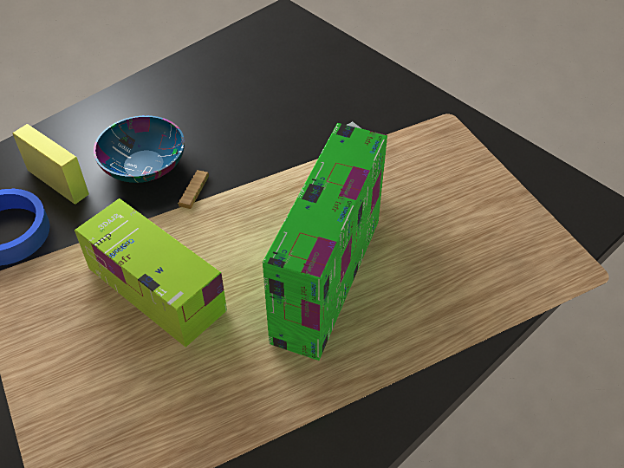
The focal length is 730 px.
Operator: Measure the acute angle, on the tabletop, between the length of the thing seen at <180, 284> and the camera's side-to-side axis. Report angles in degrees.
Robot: 40
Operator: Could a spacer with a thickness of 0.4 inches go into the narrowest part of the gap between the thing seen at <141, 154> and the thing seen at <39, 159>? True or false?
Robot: True.
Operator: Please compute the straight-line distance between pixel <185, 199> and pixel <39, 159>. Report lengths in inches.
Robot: 6.8
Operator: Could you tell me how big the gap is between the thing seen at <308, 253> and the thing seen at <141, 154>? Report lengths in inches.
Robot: 7.4
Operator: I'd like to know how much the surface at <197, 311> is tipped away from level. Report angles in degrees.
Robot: 90
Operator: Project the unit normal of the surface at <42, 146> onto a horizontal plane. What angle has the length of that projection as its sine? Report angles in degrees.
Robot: 1
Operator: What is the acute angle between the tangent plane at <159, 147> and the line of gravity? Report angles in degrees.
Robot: 60
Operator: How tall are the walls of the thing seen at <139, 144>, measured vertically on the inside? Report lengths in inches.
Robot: 1.2
